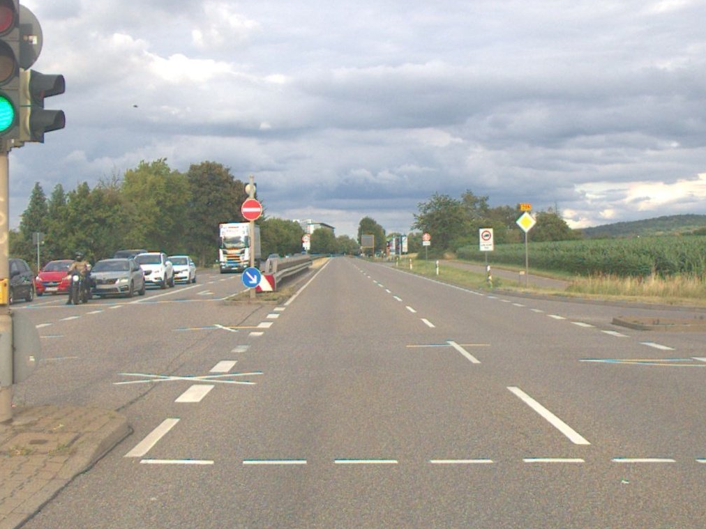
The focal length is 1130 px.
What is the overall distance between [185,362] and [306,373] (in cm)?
211

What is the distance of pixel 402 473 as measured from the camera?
792 cm

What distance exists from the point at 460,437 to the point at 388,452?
948 millimetres

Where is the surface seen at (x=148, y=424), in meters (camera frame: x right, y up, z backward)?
(-1.84, -1.37, -10.20)

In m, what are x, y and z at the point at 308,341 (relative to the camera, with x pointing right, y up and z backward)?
(-0.78, -1.29, -19.80)

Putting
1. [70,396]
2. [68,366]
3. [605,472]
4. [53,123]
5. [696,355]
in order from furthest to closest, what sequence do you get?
1. [696,355]
2. [68,366]
3. [70,396]
4. [53,123]
5. [605,472]

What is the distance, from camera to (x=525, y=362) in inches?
636

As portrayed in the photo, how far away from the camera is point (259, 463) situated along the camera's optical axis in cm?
827

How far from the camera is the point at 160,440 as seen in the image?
9.26m

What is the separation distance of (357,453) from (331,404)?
2.94m

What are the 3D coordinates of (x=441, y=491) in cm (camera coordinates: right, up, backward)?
(58, -139, -730)

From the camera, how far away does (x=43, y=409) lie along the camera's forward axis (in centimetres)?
1001

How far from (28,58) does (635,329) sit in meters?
16.9

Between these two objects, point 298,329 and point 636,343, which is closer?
point 636,343

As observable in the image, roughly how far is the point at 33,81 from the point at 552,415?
552cm

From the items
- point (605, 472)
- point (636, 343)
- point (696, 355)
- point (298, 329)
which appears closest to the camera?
point (605, 472)

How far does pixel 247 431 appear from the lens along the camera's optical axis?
386 inches

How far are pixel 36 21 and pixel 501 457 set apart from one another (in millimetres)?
5091

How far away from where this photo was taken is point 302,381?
1375cm

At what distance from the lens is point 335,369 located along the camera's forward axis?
15.2 m

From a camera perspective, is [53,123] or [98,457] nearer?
[98,457]

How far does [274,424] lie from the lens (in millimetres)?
10304
